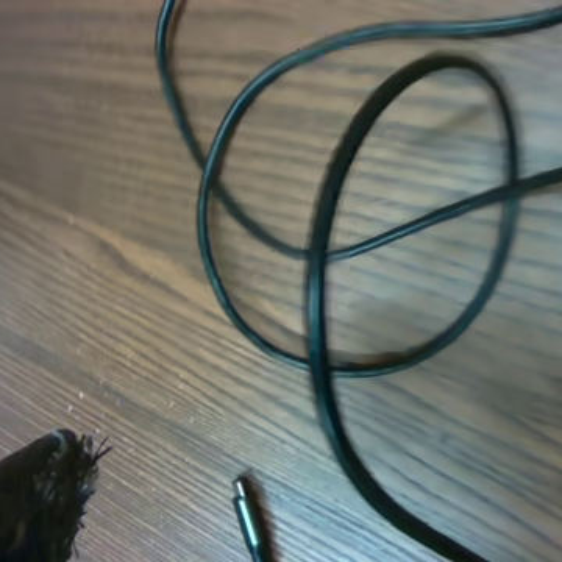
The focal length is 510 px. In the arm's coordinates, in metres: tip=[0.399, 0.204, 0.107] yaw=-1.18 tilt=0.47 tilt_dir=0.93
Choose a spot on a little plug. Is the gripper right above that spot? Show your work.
Little plug: pixel (247, 515)
Spot straight below the gripper: (419, 356)
Gap right in the picture ~ -0.077 m
Gap up in the picture ~ -0.076 m
Picture right, in the arm's axes = (cos(yaw), sin(yaw)) = (cos(-1.18), sin(-1.18)) = (0.381, -0.925)
Picture up, in the arm's axes = (-sin(yaw), cos(yaw)) = (0.925, 0.381)
Move = gap right * picture right + gap up * picture up = -0.077 * (0.381, -0.925) + (-0.076) * (0.925, 0.381) = (-0.100, 0.042) m
New position = tip + move = (0.399, 0.204) + (-0.100, 0.042) = (0.299, 0.246) m
Length of the move = sqrt((-0.100)**2 + 0.042**2) = 0.108 m
Lined up (within 0.02 m)? 0.108 >= 0.02, so no
